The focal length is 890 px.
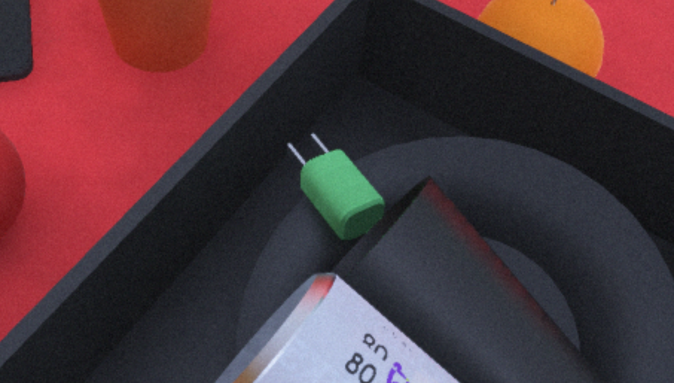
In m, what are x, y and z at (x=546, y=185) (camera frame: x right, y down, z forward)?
(0.094, -0.003, 0.404)

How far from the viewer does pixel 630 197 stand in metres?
0.47

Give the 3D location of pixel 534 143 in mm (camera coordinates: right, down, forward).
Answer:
(105, -25, 478)

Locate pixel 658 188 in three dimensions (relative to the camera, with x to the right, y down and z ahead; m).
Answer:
(0.160, -0.001, 0.451)

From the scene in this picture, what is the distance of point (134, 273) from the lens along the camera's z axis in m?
0.39

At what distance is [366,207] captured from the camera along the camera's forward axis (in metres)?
0.38

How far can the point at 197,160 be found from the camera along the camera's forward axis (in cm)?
38.6

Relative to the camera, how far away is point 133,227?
36.4cm

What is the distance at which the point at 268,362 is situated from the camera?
25.7cm

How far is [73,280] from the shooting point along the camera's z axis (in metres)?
0.35

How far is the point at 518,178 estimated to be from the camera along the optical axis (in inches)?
16.06

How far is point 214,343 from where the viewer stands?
0.41m
